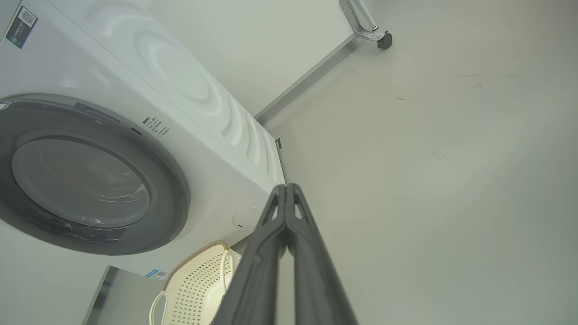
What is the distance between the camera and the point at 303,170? 0.80 meters
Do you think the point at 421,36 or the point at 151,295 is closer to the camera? the point at 421,36
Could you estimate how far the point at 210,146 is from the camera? 0.51 meters
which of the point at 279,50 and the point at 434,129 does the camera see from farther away the point at 279,50
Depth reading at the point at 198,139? 0.49 meters
